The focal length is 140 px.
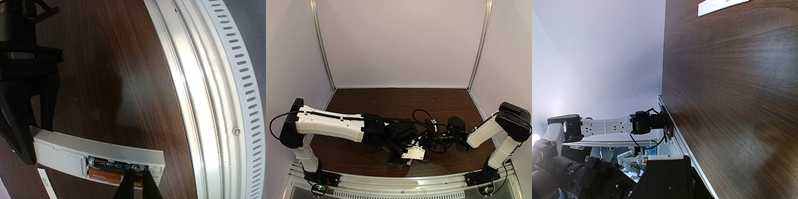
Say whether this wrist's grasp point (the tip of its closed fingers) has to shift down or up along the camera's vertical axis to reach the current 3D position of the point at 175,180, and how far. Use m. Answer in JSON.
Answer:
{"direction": "down", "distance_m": 0.065}

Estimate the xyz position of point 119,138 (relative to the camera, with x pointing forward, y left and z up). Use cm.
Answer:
(20.4, 2.5, -5.2)

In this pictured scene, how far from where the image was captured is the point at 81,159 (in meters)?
0.09

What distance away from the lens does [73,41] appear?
216mm

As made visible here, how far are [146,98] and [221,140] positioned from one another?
126 millimetres

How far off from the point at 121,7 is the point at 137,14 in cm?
3.4

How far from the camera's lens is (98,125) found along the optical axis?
211 mm

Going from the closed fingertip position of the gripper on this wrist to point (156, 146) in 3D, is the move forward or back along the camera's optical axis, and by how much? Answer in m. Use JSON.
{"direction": "forward", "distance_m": 0.100}

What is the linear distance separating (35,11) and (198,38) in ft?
0.66

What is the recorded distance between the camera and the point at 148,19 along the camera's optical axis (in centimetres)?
18.6

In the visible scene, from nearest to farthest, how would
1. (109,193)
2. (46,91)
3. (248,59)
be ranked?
(46,91)
(248,59)
(109,193)

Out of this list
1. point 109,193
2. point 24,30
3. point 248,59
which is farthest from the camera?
point 109,193

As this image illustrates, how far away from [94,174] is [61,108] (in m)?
0.17

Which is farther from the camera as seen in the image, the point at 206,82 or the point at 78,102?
the point at 78,102

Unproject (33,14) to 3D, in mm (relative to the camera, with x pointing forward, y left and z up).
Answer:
(83, 92, 80)

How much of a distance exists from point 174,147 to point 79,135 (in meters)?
0.15

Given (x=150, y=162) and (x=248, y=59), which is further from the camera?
(x=248, y=59)

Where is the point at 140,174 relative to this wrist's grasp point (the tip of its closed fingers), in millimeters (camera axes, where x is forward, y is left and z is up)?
(1, -2, 1)

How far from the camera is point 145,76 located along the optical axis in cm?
19.2

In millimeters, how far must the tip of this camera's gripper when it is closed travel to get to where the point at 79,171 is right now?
46

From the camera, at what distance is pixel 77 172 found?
96 millimetres

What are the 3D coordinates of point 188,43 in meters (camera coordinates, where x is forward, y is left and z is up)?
(0.176, -0.073, 0.085)

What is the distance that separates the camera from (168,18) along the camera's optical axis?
18.0 cm

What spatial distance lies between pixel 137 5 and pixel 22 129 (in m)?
0.23

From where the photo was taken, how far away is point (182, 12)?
174 mm

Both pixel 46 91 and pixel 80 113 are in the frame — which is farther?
pixel 80 113

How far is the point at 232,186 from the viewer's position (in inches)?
6.52
